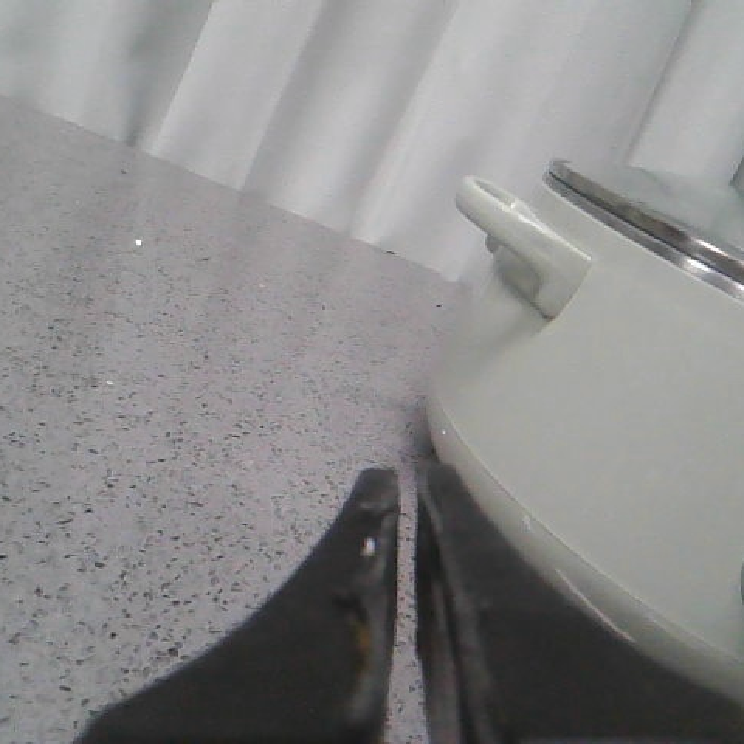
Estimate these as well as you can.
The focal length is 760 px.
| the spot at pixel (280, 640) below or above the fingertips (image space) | Below. |
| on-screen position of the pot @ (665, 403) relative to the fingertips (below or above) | Above. |
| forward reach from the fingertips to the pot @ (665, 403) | 0.12 m. |
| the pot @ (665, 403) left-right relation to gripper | Right. |
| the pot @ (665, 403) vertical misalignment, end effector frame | 0.03 m down. |
